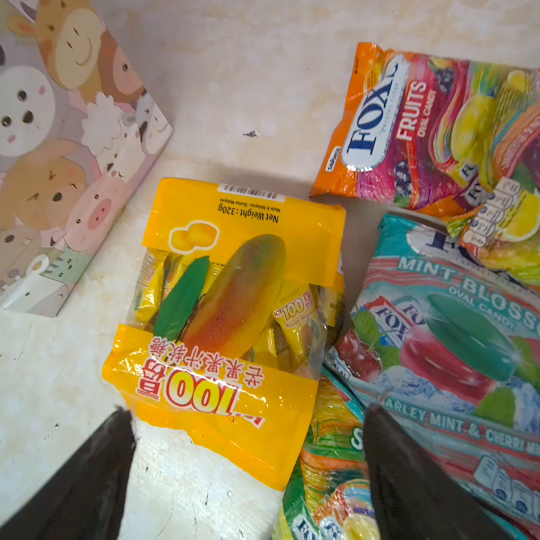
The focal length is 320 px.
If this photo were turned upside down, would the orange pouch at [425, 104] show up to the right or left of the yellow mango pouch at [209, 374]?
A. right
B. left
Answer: B.
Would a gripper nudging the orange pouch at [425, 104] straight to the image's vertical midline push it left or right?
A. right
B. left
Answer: B.
